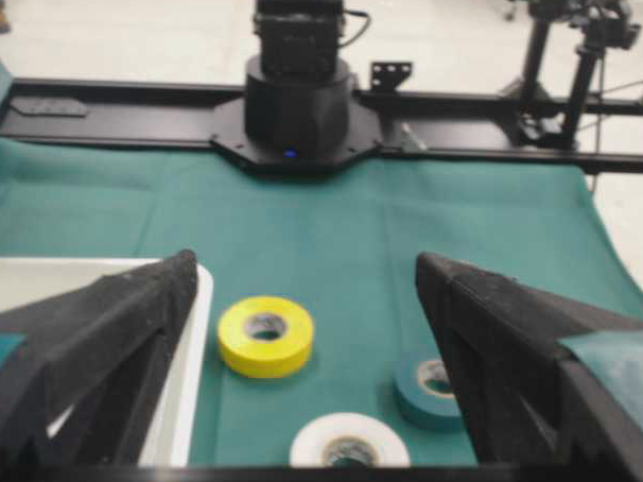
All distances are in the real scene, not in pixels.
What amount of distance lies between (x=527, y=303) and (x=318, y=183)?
2.092 feet

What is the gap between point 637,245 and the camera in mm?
2056

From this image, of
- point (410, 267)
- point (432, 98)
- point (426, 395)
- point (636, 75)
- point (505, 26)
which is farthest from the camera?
point (505, 26)

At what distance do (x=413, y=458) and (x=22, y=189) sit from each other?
498mm

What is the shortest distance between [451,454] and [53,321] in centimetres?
40.5

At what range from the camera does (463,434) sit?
48.0cm

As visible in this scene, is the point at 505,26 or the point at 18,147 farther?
the point at 505,26

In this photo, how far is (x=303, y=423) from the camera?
18.88 inches

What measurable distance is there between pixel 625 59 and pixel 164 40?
6.996 ft

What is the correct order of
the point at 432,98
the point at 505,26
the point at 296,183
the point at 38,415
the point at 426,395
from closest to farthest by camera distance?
1. the point at 38,415
2. the point at 426,395
3. the point at 296,183
4. the point at 432,98
5. the point at 505,26

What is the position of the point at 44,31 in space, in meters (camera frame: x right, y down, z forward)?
(-1.368, -1.034, 3.279)

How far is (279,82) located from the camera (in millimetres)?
740

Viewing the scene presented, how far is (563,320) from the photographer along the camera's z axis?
0.11m

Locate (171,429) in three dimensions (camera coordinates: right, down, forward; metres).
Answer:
(-0.096, 0.120, 0.429)

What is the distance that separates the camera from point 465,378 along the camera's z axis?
0.461 ft

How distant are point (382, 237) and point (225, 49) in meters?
2.73

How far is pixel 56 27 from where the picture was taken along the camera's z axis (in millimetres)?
3333

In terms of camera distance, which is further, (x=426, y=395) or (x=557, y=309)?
(x=426, y=395)

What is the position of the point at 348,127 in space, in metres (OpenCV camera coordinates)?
(0.033, -0.136, 0.813)

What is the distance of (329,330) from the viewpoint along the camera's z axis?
0.56 metres

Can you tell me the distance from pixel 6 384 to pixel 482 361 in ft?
0.29

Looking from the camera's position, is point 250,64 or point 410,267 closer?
point 410,267

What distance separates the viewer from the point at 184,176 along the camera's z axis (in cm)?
74.5
